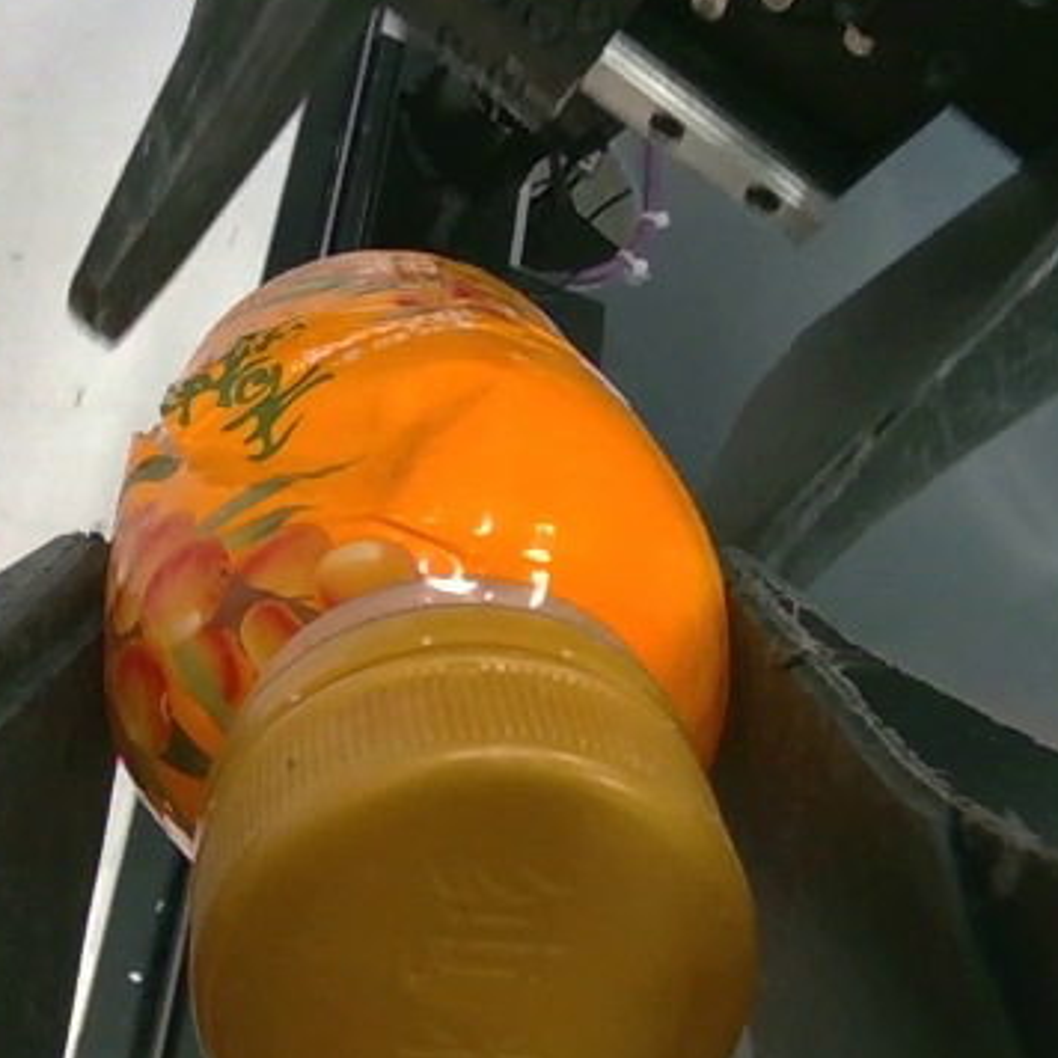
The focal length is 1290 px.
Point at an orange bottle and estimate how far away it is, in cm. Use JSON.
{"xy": [417, 628], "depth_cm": 9.4}
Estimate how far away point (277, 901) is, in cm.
8.0
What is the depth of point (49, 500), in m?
0.462
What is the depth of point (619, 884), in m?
0.081
